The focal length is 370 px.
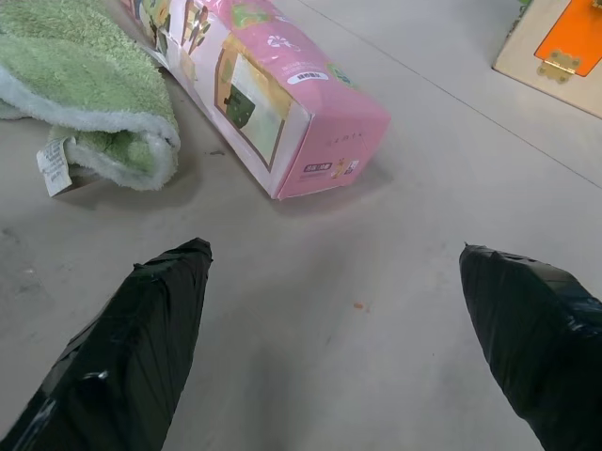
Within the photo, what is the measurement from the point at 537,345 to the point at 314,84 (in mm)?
152

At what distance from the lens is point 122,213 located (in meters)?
0.174

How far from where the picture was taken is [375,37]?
1.135 ft

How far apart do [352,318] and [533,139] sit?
234mm

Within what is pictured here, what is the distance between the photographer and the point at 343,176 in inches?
8.35

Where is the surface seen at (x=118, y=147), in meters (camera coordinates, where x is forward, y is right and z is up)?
(0.168, -0.082, 0.037)

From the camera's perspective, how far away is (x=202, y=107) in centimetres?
22.6

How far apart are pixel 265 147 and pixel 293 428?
0.427 feet

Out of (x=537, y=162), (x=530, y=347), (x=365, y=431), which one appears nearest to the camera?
(x=530, y=347)

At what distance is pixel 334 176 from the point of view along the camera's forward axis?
207mm

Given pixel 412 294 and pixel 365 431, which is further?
pixel 412 294

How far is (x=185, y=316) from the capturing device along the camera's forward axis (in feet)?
0.268

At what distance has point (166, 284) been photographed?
2.84 inches

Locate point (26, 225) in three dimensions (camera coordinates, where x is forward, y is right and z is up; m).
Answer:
(0.161, -0.121, 0.001)

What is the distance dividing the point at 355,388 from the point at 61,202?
0.508 ft

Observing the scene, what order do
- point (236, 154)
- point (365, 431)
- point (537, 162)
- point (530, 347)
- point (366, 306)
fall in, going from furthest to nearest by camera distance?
point (537, 162) > point (236, 154) > point (366, 306) > point (365, 431) > point (530, 347)

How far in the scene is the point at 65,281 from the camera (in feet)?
0.492

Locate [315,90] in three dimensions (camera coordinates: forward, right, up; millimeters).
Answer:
(181, 8, 67)

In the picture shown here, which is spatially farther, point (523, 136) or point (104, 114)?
point (523, 136)

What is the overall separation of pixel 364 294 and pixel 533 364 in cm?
10.4

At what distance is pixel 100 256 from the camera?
15.9 centimetres

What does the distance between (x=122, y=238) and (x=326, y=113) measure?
0.110 metres

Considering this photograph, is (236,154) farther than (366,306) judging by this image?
Yes
